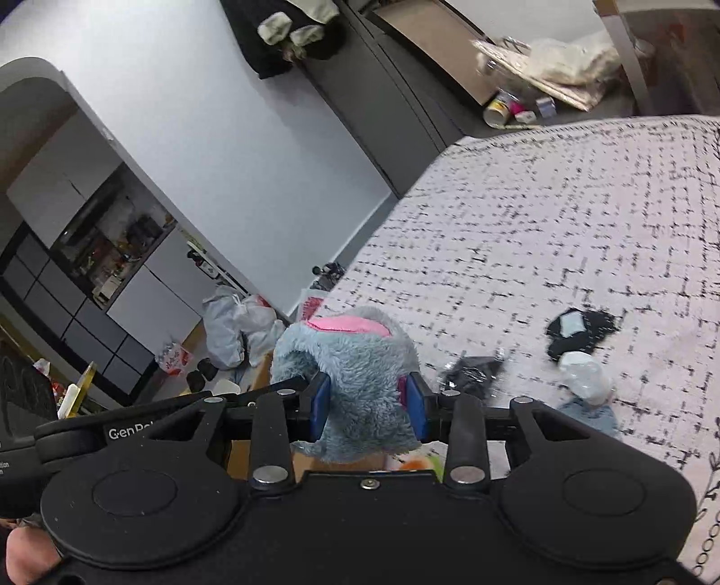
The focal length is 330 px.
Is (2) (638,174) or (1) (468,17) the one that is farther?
(1) (468,17)

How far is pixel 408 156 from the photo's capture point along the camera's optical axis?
1.570 metres

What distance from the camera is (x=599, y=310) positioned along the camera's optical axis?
0.864ft

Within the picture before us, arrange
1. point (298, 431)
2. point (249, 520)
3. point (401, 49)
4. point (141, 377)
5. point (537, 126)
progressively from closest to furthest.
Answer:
point (249, 520) → point (298, 431) → point (537, 126) → point (401, 49) → point (141, 377)

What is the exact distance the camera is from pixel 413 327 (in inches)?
17.01

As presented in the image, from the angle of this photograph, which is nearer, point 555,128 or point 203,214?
point 555,128

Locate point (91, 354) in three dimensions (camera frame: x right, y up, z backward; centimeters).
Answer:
(-251.6, -52.0, -221.4)

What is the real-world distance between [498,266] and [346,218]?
54.58 inches

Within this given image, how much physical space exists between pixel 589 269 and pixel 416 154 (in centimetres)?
139.6

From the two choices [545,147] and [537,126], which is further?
[537,126]

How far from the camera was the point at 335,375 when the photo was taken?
0.136 metres

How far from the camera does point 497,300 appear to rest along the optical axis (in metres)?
0.364

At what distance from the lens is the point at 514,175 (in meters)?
0.510

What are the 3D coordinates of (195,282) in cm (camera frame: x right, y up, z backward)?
(-136.0, 11.1, -236.6)

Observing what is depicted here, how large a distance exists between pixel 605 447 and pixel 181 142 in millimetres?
1552

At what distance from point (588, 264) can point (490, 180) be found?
0.298 m

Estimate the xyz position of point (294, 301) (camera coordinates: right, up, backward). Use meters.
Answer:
(-0.367, -0.020, -1.592)

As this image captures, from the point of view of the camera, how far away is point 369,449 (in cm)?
13.7

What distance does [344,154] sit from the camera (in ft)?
5.415

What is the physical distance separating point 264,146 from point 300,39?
538 mm

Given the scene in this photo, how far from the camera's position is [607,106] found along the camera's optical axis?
51.3 cm

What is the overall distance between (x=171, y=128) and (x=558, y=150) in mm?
1411

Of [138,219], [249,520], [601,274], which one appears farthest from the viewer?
[138,219]
